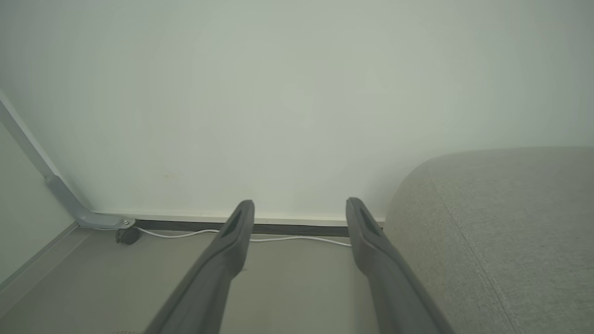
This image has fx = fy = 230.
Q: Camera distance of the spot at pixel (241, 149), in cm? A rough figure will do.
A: 55 centimetres.
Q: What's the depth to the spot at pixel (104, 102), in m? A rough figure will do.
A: 0.53 metres.
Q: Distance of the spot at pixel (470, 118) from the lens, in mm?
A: 439 millimetres.
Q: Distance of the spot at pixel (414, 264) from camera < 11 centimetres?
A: No.
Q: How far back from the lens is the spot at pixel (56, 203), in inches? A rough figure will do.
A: 27 inches.
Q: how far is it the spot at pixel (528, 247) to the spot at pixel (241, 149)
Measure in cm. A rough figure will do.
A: 51 centimetres.
